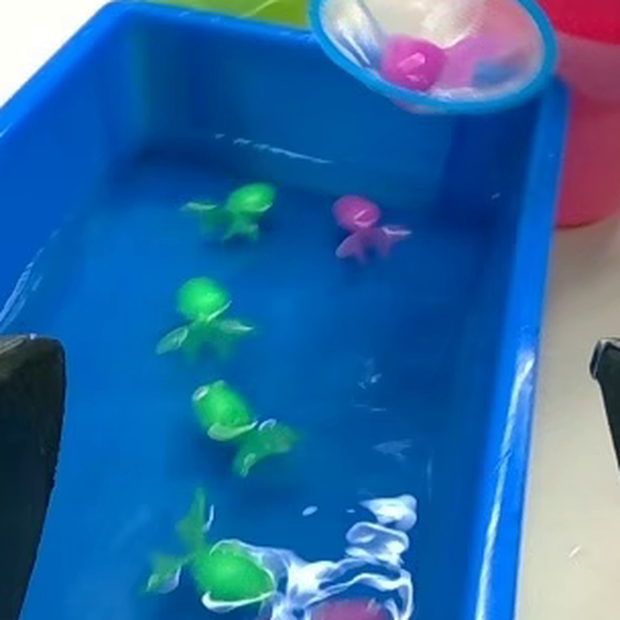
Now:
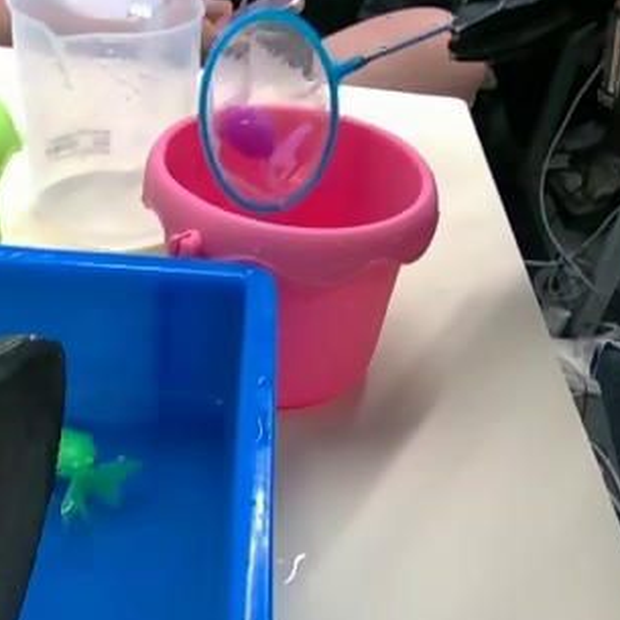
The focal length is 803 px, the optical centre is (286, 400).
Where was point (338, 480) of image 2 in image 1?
[593, 296]
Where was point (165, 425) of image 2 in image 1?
[449, 219]
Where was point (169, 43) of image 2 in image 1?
out of view
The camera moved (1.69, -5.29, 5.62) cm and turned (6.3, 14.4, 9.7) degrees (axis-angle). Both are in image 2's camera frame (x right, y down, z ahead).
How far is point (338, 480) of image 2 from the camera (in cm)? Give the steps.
Match in image 1: (593, 296)
Lens distortion: small
Without the rotation = (593, 296) rotated by (-6.3, -14.4, -9.7) degrees = (364, 358)
Shift in y = 358 - 480 = -122 px
Pixels from centre = 358 - 400 = -42 px
Depth = (focal length · move down - pixels from centre · move ahead) / shift = (803 · (-5.29) - (-42) · 5.62) / (-122) = (-4247.87 - (-236.04)) / (-122) = -4011.83 / (-122) = 32.9 cm
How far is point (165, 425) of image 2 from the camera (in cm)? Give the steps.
Match in image 1: (449, 219)
Lens distortion: small
Without the rotation = (449, 219) rotated by (-6.3, -14.4, -9.7) degrees = (220, 305)
Shift in y = 305 - 425 = -120 px
Pixels from centre = 305 - 400 = -95 px
Depth = (focal length · move down - pixels from centre · move ahead) / shift = (803 · (-5.29) - (-95) · 5.62) / (-120) = (-4247.87 - (-533.9)) / (-120) = -3713.97 / (-120) = 30.9 cm
